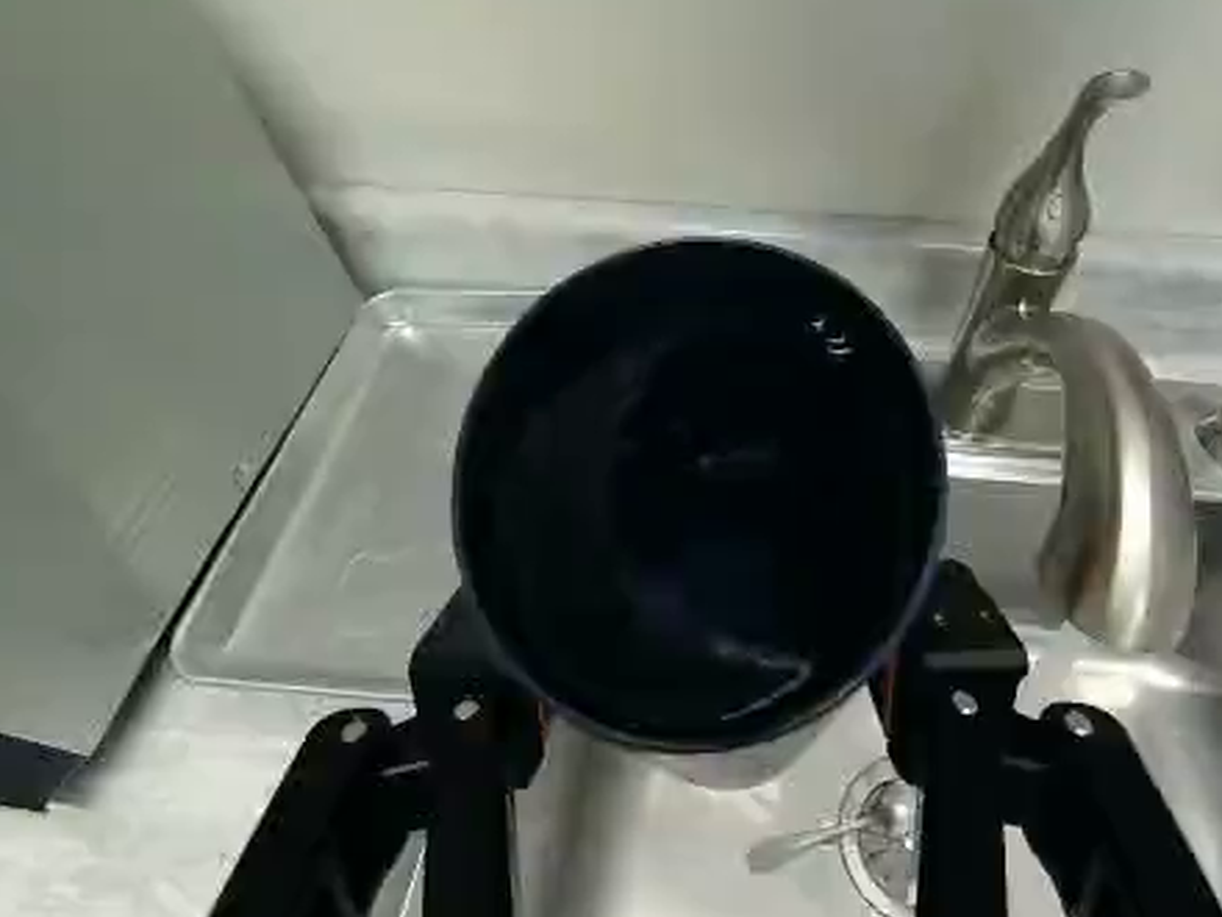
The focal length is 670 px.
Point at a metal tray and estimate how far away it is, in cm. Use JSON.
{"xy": [329, 579], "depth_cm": 42.8}
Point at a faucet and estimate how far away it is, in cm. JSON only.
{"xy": [1117, 551], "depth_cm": 22.7}
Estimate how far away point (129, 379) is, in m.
0.350
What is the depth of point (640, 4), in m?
0.399
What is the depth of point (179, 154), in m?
0.368
